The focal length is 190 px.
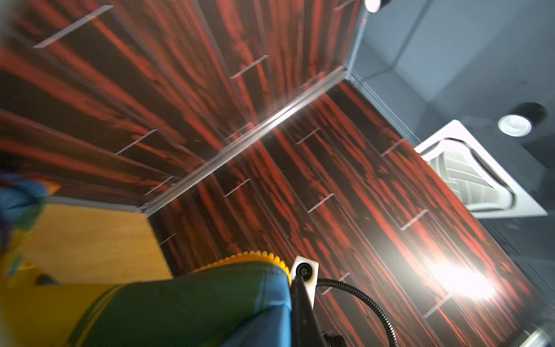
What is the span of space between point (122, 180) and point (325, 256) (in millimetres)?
657

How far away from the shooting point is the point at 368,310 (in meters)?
0.61

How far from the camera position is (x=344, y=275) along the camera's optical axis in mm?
639

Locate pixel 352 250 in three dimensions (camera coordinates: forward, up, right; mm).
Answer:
(655, -231, 225)

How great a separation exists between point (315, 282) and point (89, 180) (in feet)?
1.97

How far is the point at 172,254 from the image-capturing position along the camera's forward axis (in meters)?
0.70

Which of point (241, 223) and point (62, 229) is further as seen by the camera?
point (241, 223)

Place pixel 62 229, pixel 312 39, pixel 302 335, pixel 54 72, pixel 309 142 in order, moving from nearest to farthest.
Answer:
1. pixel 302 335
2. pixel 54 72
3. pixel 62 229
4. pixel 312 39
5. pixel 309 142

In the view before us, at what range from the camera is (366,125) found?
75.4cm

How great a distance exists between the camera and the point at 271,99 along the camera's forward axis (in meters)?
0.68

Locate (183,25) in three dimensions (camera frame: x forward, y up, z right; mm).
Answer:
(344, 251, -181)

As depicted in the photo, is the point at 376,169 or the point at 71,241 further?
the point at 376,169

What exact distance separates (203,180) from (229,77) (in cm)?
40.1

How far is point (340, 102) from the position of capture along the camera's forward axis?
79.1cm

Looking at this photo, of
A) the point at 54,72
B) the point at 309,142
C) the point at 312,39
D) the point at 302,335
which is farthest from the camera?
the point at 309,142

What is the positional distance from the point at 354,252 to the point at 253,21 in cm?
66.7

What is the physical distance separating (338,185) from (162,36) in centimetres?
60.7

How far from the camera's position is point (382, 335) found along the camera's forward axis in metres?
0.60

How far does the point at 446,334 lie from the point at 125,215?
104.5 centimetres

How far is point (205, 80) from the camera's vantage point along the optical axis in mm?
459

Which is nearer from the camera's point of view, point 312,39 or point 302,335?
point 302,335

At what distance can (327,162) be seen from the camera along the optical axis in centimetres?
73.2

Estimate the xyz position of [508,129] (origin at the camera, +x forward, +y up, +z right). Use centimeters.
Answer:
(140.2, 32.0, 160.8)
